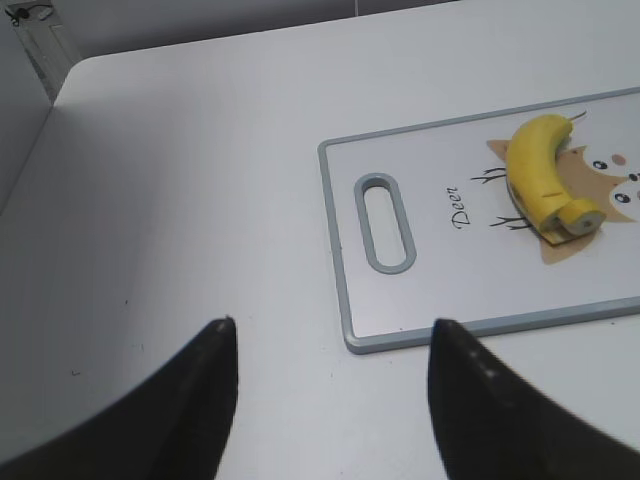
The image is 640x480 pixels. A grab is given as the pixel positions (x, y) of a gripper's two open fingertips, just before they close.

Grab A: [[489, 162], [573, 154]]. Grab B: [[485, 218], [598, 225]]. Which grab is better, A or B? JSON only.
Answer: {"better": "A", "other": "off_balance"}

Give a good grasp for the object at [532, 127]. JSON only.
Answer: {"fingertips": [[492, 182], [565, 181]]}

